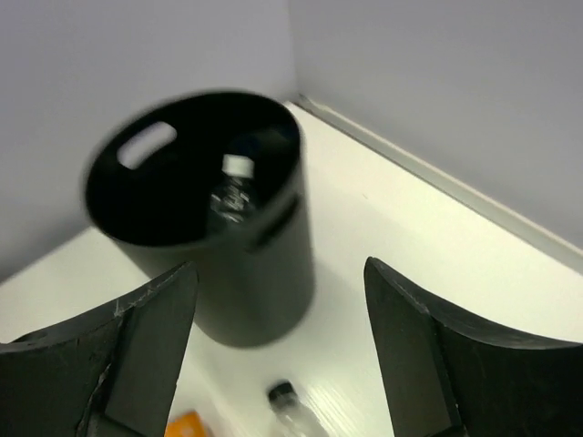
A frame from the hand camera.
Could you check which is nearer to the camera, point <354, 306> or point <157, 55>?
Point <354, 306>
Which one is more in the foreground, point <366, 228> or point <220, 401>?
Point <220, 401>
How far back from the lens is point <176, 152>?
395 mm
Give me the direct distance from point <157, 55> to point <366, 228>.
420 mm
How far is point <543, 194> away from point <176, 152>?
477 mm
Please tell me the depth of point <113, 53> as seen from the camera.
513 mm
